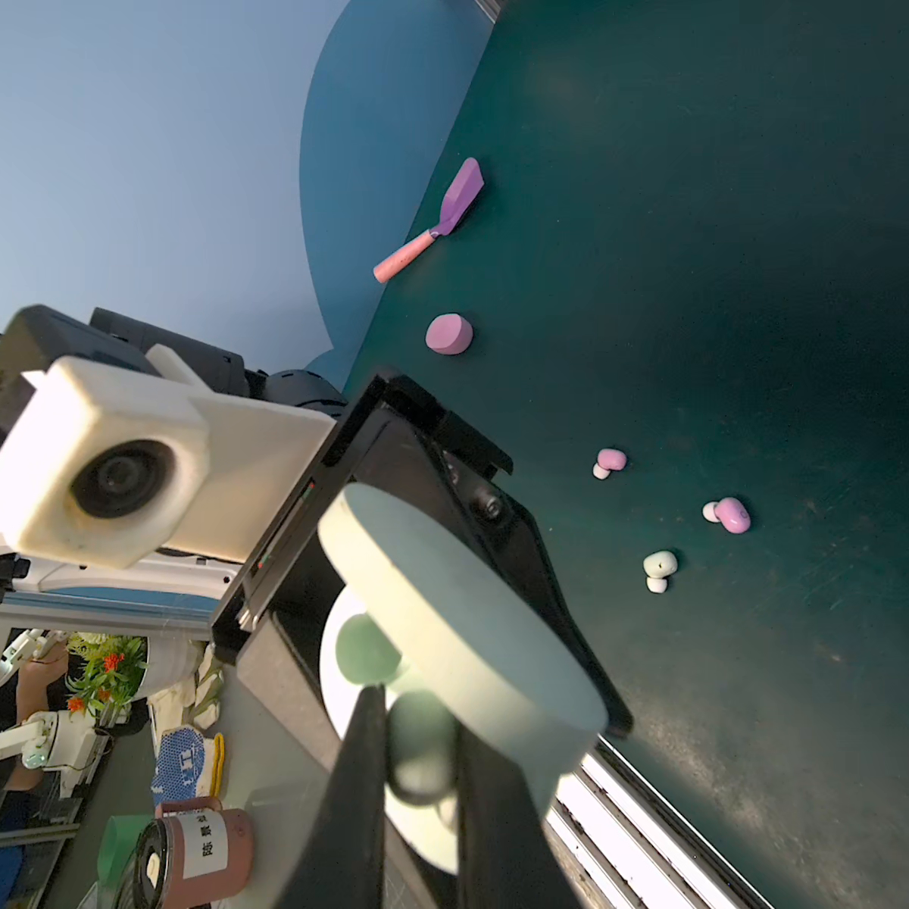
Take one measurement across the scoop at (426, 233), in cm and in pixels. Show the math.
Physical size ≈ 18.7 cm
Endpoints: (385, 282), (480, 170)
Size in pixels = √((480 - 385)² + (282 - 170)²) = 147 px
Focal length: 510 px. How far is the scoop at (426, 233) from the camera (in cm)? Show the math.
Distance = focal length · physical size / size in pixels = 510 · 18.7 / 147 = 64.9 cm
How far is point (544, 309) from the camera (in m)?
0.515
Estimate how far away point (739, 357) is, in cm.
36.1
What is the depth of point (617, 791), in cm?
33.9
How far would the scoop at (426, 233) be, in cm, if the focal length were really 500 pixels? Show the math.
Distance = focal length · physical size / size in pixels = 500 · 18.7 / 147 = 63.6 cm
